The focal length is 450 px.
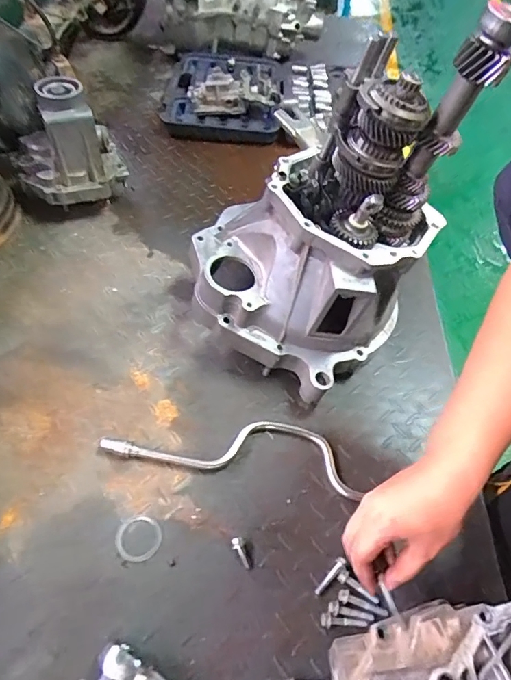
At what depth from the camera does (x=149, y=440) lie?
588mm

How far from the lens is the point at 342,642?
0.46m

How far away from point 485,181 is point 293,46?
47.72 inches

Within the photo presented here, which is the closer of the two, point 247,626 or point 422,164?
point 247,626

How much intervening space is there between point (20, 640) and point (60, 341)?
38.9cm

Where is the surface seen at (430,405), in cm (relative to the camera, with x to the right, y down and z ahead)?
(25.6, 9.6, 65.4)

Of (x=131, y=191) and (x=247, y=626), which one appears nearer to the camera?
(x=247, y=626)

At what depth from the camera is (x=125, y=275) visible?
776 millimetres

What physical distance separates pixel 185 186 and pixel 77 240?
0.863 ft

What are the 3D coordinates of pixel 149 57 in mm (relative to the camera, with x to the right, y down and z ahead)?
(-304, -812, 1286)

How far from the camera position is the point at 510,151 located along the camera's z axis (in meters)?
2.06

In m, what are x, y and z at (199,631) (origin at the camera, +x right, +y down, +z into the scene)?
(-0.059, 0.307, 0.471)

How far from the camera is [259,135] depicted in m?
1.06

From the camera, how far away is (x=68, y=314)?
0.71m

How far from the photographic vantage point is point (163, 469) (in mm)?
564

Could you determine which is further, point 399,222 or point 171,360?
point 171,360

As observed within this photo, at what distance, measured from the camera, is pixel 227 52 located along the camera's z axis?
4.342 ft

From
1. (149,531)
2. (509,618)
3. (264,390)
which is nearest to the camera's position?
(509,618)

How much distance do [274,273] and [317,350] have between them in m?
0.12

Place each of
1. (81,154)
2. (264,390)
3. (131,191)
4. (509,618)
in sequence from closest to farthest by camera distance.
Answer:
(509,618)
(264,390)
(81,154)
(131,191)

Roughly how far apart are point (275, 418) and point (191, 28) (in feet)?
3.96

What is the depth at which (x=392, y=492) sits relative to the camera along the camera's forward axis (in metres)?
0.42

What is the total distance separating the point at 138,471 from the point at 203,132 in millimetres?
835
